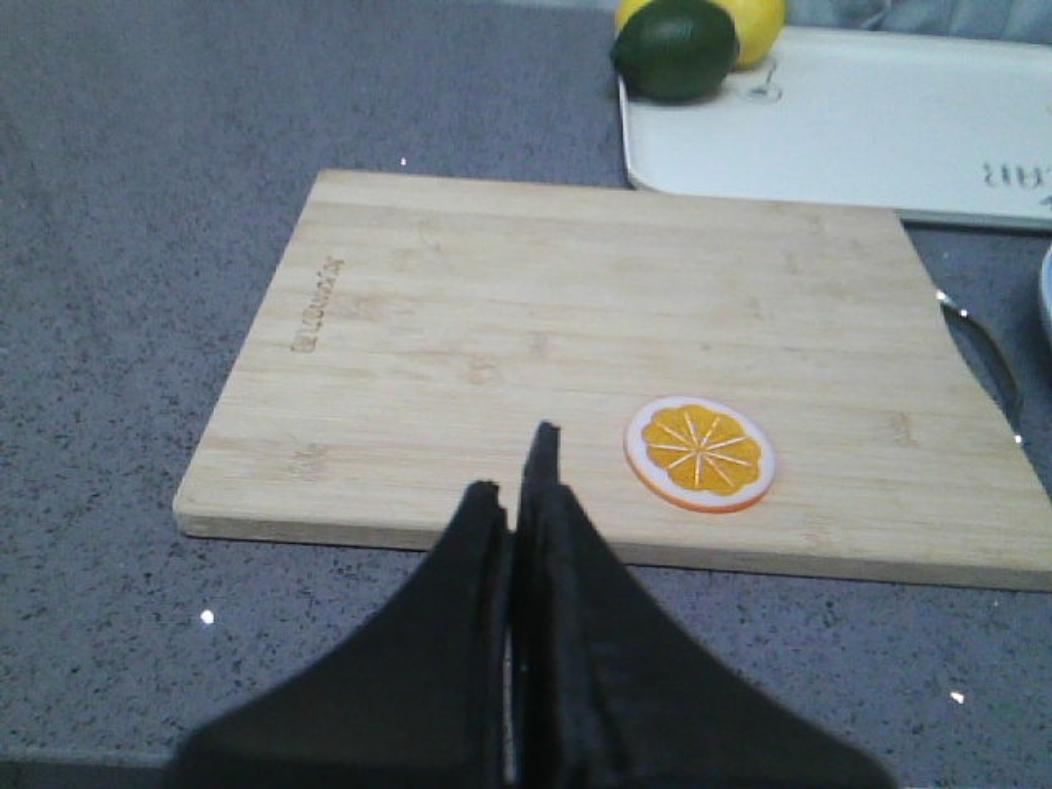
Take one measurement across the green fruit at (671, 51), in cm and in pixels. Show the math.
Actual size ~ 8.6 cm
Opposite edges: (612, 51), (737, 51)
Size in the image = 737 - 612 = 125 px
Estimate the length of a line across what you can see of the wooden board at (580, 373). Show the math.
Actual size ~ 32.4 cm
Opposite edges: (242, 351), (988, 400)
Size in the image = sqrt((988 - 242)**2 + (400 - 351)**2) = 748 px
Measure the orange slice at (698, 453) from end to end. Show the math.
Actual size ~ 5.7 cm
Opposite edges: (631, 420), (767, 487)
Size in the image = sqrt((767 - 631)**2 + (487 - 420)**2) = 152 px
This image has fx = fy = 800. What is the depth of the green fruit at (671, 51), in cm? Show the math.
Depth = focal length * actual size / size in the image = 800 * 8.6 / 125 = 55.0 cm
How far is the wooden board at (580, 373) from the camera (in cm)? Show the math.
Depth = focal length * actual size / size in the image = 800 * 32.4 / 748 = 34.7 cm
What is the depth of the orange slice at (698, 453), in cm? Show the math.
Depth = focal length * actual size / size in the image = 800 * 5.7 / 152 = 30.0 cm
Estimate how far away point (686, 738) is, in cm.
6.0
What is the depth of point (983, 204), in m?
0.50
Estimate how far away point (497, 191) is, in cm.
46.0
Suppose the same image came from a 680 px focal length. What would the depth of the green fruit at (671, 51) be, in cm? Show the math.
Depth = focal length * actual size / size in the image = 680 * 8.6 / 125 = 46.8 cm
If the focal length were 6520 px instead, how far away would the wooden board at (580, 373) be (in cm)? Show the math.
Depth = focal length * actual size / size in the image = 6520 * 32.4 / 748 = 282.4 cm
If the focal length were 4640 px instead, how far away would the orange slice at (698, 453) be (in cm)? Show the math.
Depth = focal length * actual size / size in the image = 4640 * 5.7 / 152 = 174.0 cm
